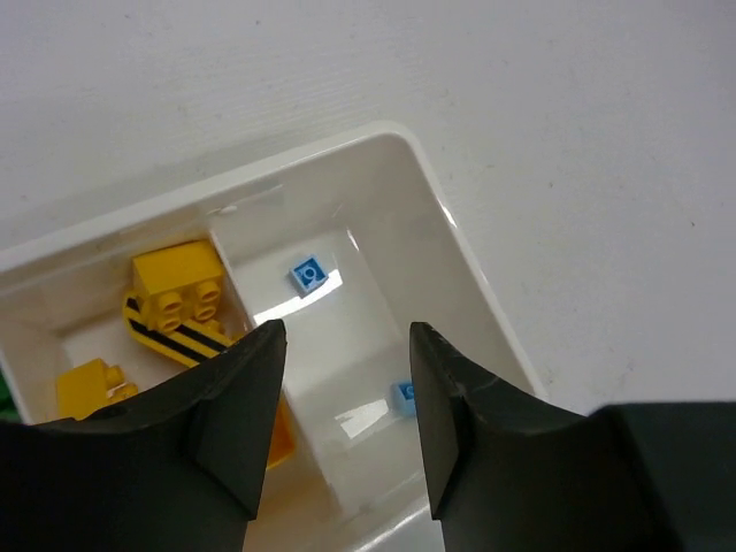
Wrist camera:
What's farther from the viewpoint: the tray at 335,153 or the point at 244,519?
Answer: It's the tray at 335,153.
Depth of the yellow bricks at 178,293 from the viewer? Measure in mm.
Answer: About 183 mm from the camera.
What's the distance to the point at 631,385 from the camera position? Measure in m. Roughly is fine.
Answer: The point at 631,385 sits about 0.30 m away.
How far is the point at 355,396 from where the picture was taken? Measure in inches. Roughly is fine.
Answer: 10 in or so.
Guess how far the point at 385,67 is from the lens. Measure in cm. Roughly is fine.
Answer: Roughly 30 cm from the viewpoint.
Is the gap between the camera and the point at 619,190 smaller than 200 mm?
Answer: No
